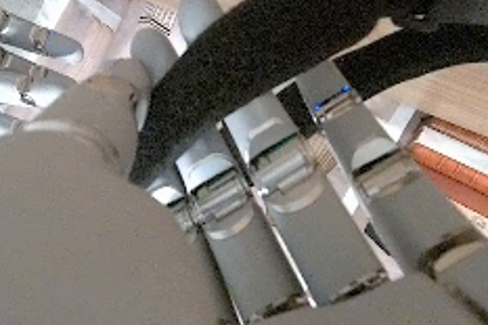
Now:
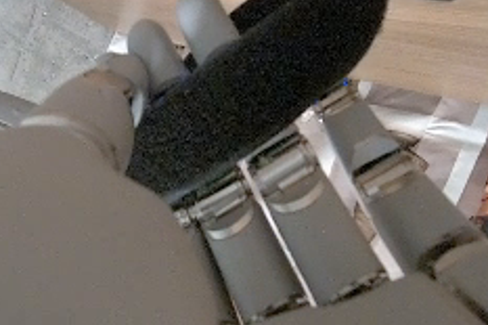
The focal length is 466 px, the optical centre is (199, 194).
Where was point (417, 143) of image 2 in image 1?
hidden
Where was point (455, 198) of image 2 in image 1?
hidden
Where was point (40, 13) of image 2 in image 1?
out of view
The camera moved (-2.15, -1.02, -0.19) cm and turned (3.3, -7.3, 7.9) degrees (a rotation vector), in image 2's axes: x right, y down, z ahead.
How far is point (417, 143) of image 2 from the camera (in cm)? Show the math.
Match in image 1: hidden, so can't triangulate
Depth ≈ 52.3 cm
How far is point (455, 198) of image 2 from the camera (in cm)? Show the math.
Match in image 1: hidden, so can't triangulate
Depth ≈ 48.8 cm
